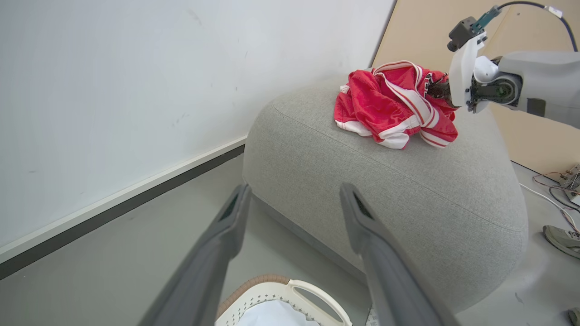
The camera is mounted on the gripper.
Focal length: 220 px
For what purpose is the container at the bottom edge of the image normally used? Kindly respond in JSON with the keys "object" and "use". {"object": "basket", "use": "holding or carrying items such as laundry"}
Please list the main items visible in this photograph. Pouffe, garment, basket, robot arm, gripper fingers, cables
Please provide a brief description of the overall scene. A large, rounded grey upholstered seat stands on a grey floor beside a pale wall, with a crumpled red and white fabric item lying on top of it. A robot arm reaches in from the right towards the fabric, while two dark gripper fingers extend into the foreground. Part of a light-coloured basket is visible at the bottom of the view.
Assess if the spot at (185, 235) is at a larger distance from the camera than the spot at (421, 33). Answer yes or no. No
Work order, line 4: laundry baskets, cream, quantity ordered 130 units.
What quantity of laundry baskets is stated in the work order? The work order states a quantity of 130 units.
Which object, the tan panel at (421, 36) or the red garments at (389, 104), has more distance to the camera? the tan panel
